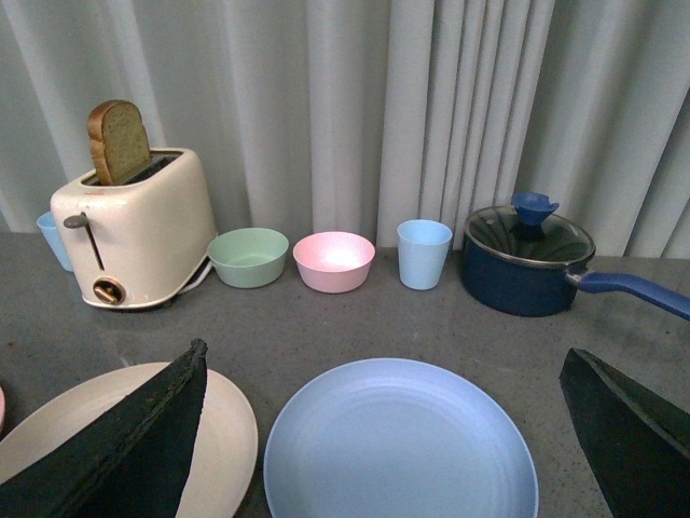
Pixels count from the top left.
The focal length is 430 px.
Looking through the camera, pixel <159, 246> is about 21.0 inches away.
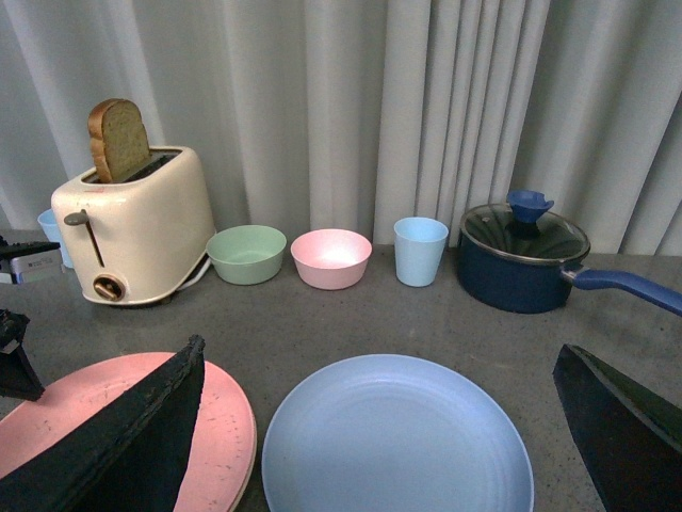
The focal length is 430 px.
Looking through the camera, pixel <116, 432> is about 2.7 inches away.
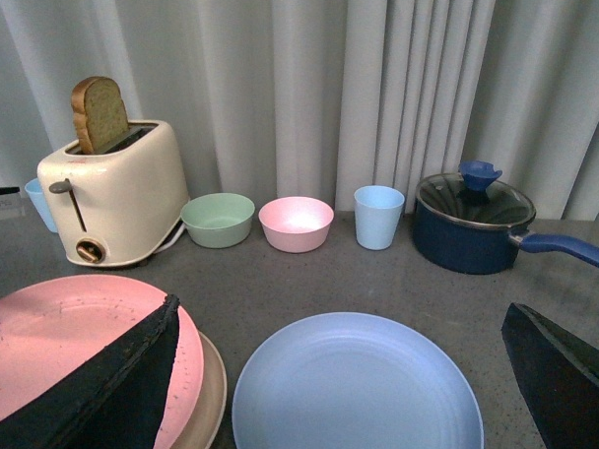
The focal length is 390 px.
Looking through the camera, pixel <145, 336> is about 3.3 inches away.
